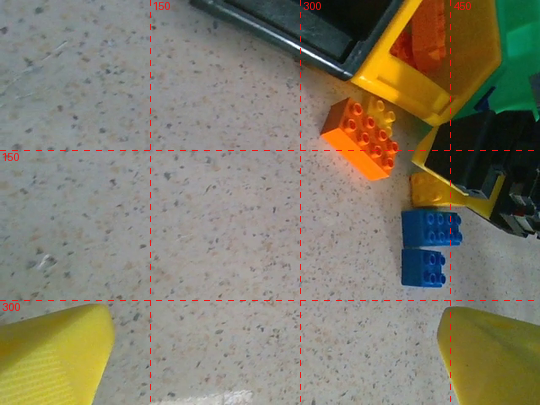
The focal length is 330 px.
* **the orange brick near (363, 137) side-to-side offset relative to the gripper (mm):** right 65
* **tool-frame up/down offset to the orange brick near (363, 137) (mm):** up 5
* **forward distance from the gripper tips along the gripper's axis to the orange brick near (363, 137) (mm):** 172
